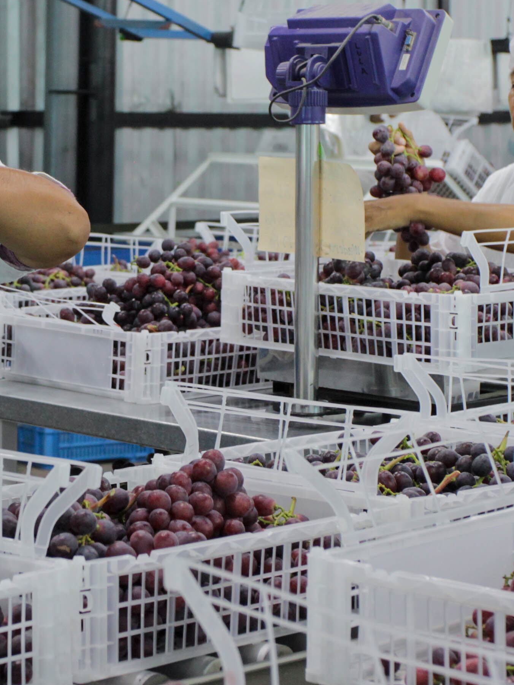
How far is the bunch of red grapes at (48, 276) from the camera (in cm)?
360.5
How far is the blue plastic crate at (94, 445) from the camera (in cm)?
365.4
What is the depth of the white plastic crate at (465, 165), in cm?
606.2
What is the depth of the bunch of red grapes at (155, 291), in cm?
299.0
